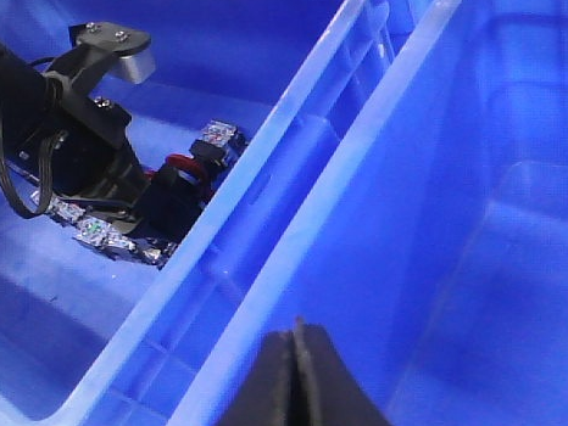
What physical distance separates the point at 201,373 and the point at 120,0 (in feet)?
1.23

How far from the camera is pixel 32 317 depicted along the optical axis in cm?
52.2

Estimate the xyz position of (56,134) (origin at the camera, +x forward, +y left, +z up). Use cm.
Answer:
(36.1, 13.6, 4.7)

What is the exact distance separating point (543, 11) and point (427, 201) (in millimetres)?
106

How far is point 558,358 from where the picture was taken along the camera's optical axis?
32.0 cm

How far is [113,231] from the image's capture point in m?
0.51

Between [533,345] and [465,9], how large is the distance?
183 millimetres

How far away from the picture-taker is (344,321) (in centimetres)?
27.4

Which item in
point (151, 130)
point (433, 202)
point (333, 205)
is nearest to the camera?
point (333, 205)

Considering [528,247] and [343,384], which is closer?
[343,384]

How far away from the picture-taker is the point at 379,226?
0.914ft

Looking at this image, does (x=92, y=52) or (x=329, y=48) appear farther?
(x=92, y=52)

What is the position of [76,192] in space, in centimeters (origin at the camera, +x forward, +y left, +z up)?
(39.8, 13.7, 1.3)

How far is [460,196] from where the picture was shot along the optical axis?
34.7 centimetres

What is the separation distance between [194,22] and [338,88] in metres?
0.20

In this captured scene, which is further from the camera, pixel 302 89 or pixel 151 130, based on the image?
pixel 151 130

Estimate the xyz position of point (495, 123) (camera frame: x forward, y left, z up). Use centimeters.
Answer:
(35.3, -12.5, 5.3)

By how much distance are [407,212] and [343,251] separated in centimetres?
5.6

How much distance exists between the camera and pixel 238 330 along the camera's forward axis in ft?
0.75

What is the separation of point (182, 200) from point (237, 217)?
0.18 m

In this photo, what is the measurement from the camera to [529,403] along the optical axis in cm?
31.4

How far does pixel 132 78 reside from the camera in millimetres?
397

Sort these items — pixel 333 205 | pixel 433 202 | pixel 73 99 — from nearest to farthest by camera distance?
pixel 333 205
pixel 433 202
pixel 73 99
